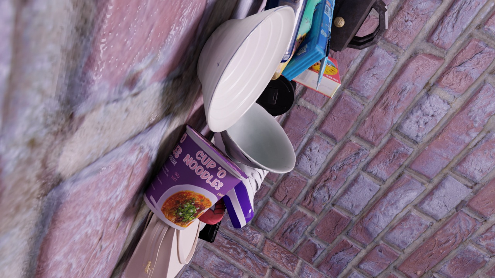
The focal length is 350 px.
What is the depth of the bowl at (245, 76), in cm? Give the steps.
Opposite edges: (288, 6), (212, 131)
True size ≈ 18.4 cm
Apparent size = sqrt((288 - 212)^2 + (131 - 6)^2) = 146 px
Distance from the camera = focal length * true size / apparent size = 350 * 18.4 / 146 = 44.1 cm
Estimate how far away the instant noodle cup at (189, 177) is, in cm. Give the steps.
Opposite edges: (219, 149), (159, 218)
True size ≈ 13.6 cm
Apparent size = sqrt((219 - 159)^2 + (218 - 149)^2) = 91 px
Distance from the camera = focal length * true size / apparent size = 350 * 13.6 / 91 = 52.3 cm
